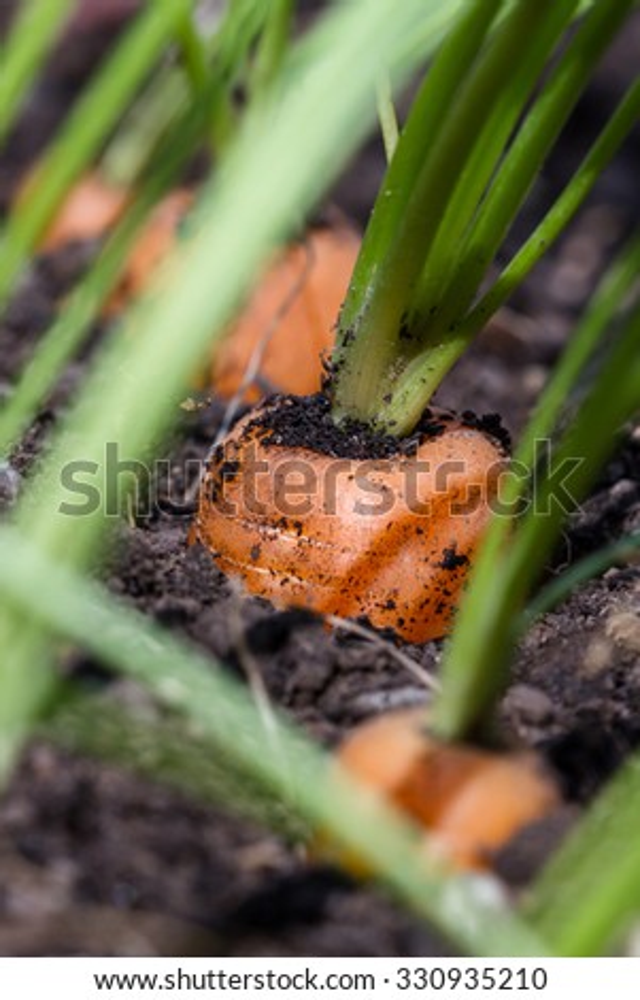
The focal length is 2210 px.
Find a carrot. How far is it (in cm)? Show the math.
Pixel: (354, 522)
Edges: (198, 515), (483, 528)
Apparent size = √((483 − 198)² + (528 − 515)²) = 285 px
True size ≈ 3.8 cm
Depth = focal length × true size ÷ apparent size = 2210 × 3.8 ÷ 285 = 29.5 cm
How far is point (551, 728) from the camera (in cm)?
26.8
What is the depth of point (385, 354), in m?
0.297
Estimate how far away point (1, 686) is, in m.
0.221
